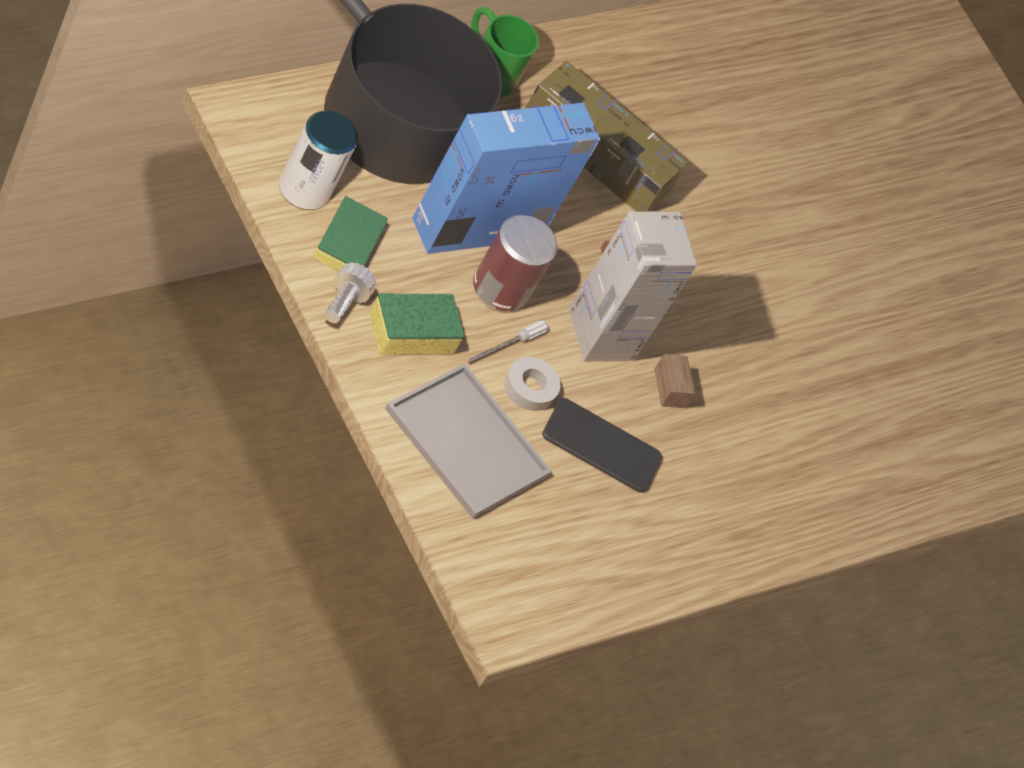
Query: What depth would a depth sensor at the camera report for the phone near (602, 445)?
A) 13.1 feet
B) 9.3 feet
Result: A
Query: How far off is the sponge near (350, 235) from whoever took this picture?
A) 13.2 feet
B) 6.9 feet
Result: A
Query: At what distance from the camera does pixel (263, 276) appear?
A) 30.0 feet
B) 16.7 feet
Result: B
Query: Distance of the box near (504, 174) from the lens?
A) 13.0 feet
B) 23.2 feet
C) 41.2 feet
Result: A
Query: How far back from the lens is pixel (276, 309)?
A) 16.7 feet
B) 30.2 feet
Result: A
Query: The phone near (602, 445) from the sponge near (350, 235), distance?
A) 4.3 feet
B) 2.4 feet
C) 0.7 feet
D) 1.3 feet
Result: D
Query: how much behind pixel (365, 27) is pixel (365, 471)
A) 5.0 feet
B) 8.8 feet
C) 2.8 feet
Result: C
